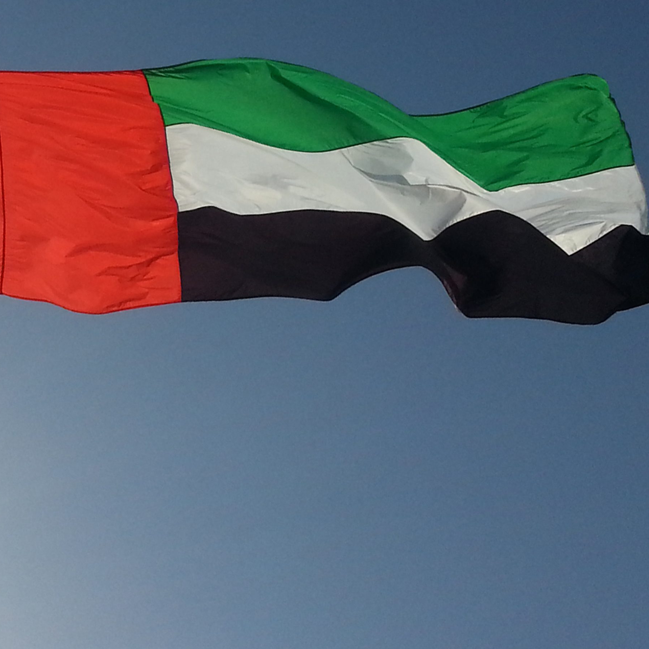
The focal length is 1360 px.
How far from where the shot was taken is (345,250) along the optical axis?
38.5 ft

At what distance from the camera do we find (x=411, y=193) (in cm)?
1215

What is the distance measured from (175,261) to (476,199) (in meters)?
2.89

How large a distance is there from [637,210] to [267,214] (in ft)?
11.5

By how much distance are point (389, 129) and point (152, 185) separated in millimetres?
2366

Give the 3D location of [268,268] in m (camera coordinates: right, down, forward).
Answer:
(-0.47, -0.47, 11.48)

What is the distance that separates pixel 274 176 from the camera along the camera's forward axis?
39.4 feet

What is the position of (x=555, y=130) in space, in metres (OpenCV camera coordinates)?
(2.20, -1.84, 13.09)

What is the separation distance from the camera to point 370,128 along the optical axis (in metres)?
12.4

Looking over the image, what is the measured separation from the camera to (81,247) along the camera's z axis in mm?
10680

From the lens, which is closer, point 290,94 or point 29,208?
point 29,208

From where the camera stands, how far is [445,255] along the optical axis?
12.0 metres

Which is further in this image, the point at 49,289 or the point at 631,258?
the point at 631,258

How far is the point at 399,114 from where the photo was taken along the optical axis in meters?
12.6

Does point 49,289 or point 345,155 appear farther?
point 345,155

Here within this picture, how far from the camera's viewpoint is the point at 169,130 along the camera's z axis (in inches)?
463

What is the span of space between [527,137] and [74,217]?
4576mm

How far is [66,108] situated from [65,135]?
0.29 m

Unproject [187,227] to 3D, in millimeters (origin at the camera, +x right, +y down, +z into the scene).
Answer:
(-1138, -804, 11301)

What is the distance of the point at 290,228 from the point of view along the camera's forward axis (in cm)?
1172

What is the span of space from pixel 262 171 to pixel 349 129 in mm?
969
